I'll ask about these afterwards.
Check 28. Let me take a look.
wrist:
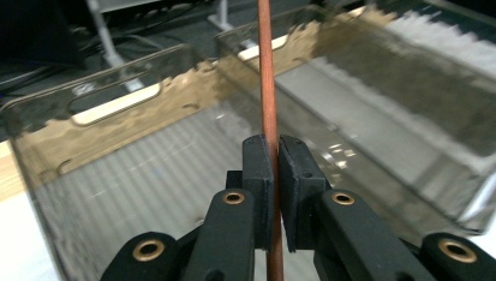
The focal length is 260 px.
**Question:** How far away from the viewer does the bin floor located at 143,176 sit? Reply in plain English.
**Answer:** The scene depth at the bin floor located at 143,176 is 23.8 centimetres.

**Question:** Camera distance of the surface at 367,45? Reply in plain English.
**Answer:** The surface at 367,45 sits 31.2 centimetres from the camera.

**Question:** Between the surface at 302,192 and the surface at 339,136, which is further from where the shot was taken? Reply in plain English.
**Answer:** Checking the surface at 339,136 against the surface at 302,192, the farther from the camera turns out to be the surface at 339,136.

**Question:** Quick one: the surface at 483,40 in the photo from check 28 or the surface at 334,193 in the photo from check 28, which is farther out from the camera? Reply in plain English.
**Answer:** Seen from the camera, of the surface at 334,193 in the photo from check 28 and the surface at 483,40 in the photo from check 28 the further one is the surface at 483,40 in the photo from check 28.

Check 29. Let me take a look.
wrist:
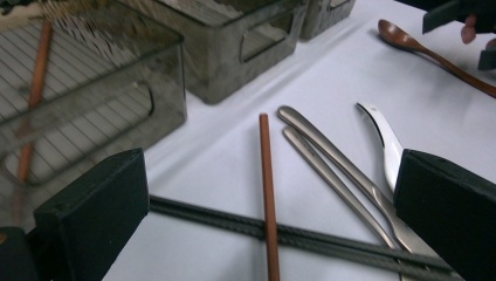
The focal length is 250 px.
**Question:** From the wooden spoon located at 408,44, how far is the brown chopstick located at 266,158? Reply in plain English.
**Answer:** The distance of the wooden spoon located at 408,44 from the brown chopstick located at 266,158 is about 29.7 centimetres.

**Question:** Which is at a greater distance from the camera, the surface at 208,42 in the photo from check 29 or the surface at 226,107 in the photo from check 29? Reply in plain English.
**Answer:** For the surface at 208,42 in the photo from check 29 versus the surface at 226,107 in the photo from check 29, the deeper object is the surface at 226,107 in the photo from check 29.

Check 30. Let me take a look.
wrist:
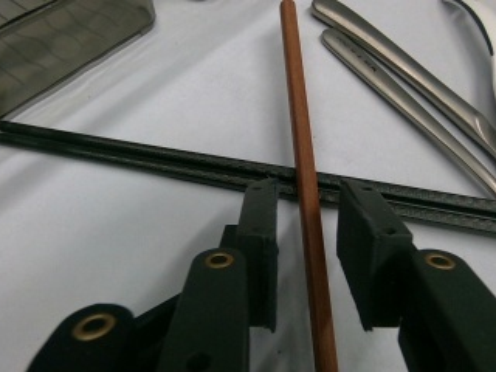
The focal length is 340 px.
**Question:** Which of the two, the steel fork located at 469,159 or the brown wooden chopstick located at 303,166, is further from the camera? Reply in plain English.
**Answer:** Looking at the steel fork located at 469,159 and the brown wooden chopstick located at 303,166, the one further back is the steel fork.

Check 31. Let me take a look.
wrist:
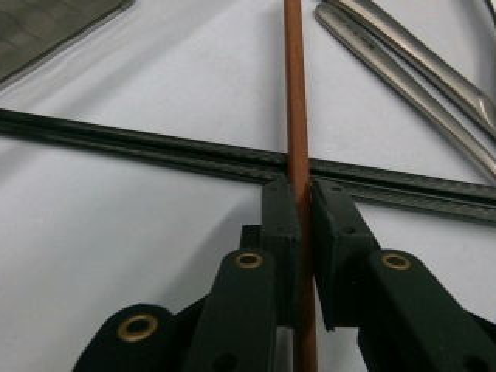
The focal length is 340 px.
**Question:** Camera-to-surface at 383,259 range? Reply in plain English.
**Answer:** The range from the camera to the surface at 383,259 is 6.5 centimetres.

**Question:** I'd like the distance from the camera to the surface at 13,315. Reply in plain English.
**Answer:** Along the camera's viewing axis, the surface at 13,315 is 9.8 centimetres out.

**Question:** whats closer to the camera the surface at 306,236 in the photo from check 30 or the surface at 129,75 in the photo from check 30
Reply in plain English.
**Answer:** Comparing the surface at 306,236 in the photo from check 30 and the surface at 129,75 in the photo from check 30, the smaller distance from the camera belongs to the surface at 306,236 in the photo from check 30.

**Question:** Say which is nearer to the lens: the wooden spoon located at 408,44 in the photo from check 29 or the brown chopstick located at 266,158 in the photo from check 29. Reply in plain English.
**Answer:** Of the wooden spoon located at 408,44 in the photo from check 29 and the brown chopstick located at 266,158 in the photo from check 29, the shallower in depth is the brown chopstick.

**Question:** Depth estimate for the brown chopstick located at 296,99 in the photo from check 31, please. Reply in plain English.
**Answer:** From where the picture was taken, the brown chopstick located at 296,99 in the photo from check 31 is about 12.3 centimetres away.

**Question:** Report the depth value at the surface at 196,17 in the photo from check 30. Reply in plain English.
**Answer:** The camera sees the surface at 196,17 in the photo from check 30 at a depth of 17.8 centimetres.

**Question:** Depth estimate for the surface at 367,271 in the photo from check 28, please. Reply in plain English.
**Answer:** The surface at 367,271 in the photo from check 28 appears at a camera distance of 4.7 centimetres.

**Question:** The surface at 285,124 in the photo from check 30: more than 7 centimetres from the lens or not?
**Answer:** Yes

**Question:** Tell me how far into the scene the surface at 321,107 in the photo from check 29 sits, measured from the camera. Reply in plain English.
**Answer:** From the lens, the surface at 321,107 in the photo from check 29 is about 25.6 centimetres away.

